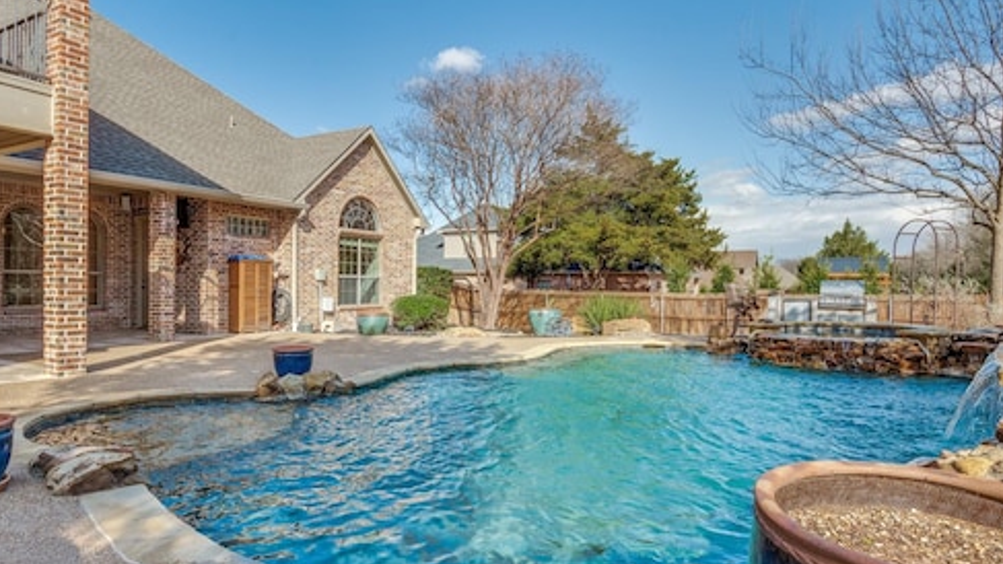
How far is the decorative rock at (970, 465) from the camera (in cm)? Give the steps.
Endpoints: (952, 465), (991, 467)
True size ≈ 23.3 cm
Size in pixels = √((991 - 952)² + (467 - 465)²) = 39 px
Focal length ≈ 630 px
Depth = focal length × true size / size in pixels = 630 × 23.3 / 39 = 376.4 cm
